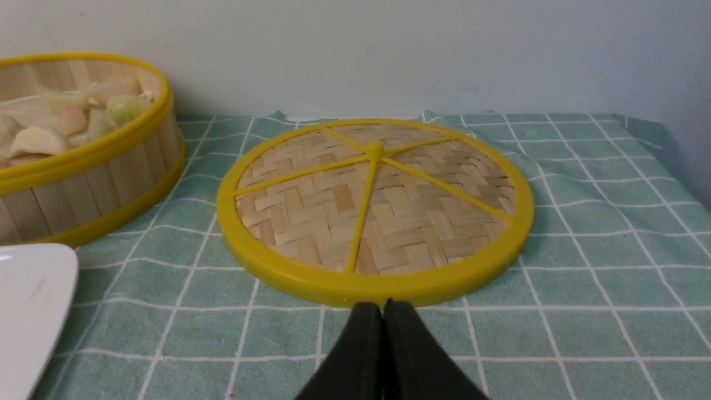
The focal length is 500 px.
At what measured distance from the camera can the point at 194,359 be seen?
294 mm

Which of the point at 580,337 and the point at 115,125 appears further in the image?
the point at 115,125

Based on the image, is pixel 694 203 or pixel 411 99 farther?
pixel 411 99

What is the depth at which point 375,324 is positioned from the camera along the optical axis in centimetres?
10.1

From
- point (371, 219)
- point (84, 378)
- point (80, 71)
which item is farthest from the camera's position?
point (80, 71)

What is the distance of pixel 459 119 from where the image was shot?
0.56m

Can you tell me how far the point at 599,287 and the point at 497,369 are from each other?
0.341 ft

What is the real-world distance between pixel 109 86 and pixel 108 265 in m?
0.23

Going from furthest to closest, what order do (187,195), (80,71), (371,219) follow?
(80,71) → (187,195) → (371,219)

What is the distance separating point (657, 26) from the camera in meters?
0.51

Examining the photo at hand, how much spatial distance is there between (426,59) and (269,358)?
0.36 metres

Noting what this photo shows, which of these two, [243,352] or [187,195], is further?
[187,195]

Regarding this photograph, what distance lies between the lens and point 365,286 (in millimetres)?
317

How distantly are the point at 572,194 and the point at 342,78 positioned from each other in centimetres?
26.3

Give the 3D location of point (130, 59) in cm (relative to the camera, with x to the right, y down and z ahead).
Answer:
(-22.9, -14.5, 49.3)

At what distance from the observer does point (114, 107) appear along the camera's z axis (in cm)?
47.4

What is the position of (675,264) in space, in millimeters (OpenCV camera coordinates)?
(216, 39, 353)

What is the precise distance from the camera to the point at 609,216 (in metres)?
0.40

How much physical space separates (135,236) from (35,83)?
251 mm

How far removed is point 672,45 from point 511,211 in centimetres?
31.2

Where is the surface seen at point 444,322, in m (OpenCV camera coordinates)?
(0.048, 0.071, 0.313)

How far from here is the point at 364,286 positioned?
31.7 cm

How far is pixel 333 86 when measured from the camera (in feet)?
1.79
